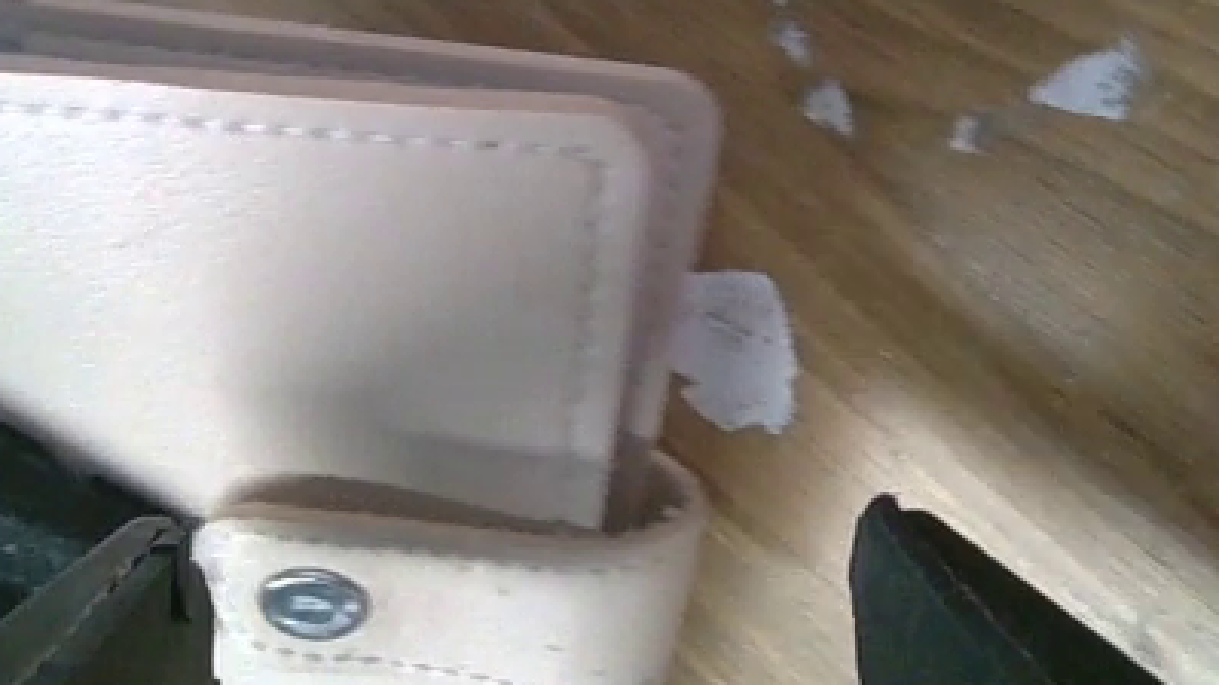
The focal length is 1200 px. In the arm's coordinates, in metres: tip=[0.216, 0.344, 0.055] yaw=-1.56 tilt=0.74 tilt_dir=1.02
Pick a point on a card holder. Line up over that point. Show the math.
Card holder: at (334, 288)
Going straight down, the gripper lands at: (590, 548)
Gap right in the picture: about -0.012 m
Gap up in the picture: about 0.024 m
Picture right, in the arm's axes = (cos(yaw), sin(yaw)) = (cos(-1.56), sin(-1.56)) = (0.011, -1.000)
Picture up, in the arm's axes = (-sin(yaw), cos(yaw)) = (1.000, 0.011)
Move = gap right * picture right + gap up * picture up = -0.012 * (0.011, -1.000) + 0.024 * (1.000, 0.011) = (0.024, 0.012) m
Goal = tip + move = (0.216, 0.344) + (0.024, 0.012) = (0.240, 0.356) m
Length of the move = sqrt(0.024^2 + 0.012^2) = 0.027 m
Lined up before the move (within 0.02 m)? 0.027 >= 0.02, so no
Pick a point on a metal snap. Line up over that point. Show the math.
Metal snap: at (316, 607)
Going straight down, the gripper lands at: (590, 548)
Gap right in the picture: about -0.023 m
Gap up in the picture: about -0.008 m
Picture right, in the arm's axes = (cos(yaw), sin(yaw)) = (cos(-1.56), sin(-1.56)) = (0.011, -1.000)
Picture up, in the arm's axes = (-sin(yaw), cos(yaw)) = (1.000, 0.011)
Move = gap right * picture right + gap up * picture up = -0.023 * (0.011, -1.000) + (-0.008) * (1.000, 0.011) = (-0.008, 0.023) m
Goal = tip + move = (0.216, 0.344) + (-0.008, 0.023) = (0.208, 0.367) m
Length of the move = sqrt((-0.008)^2 + 0.023^2) = 0.024 m
Lined up before the move (within 0.02 m)? 0.024 >= 0.02, so no
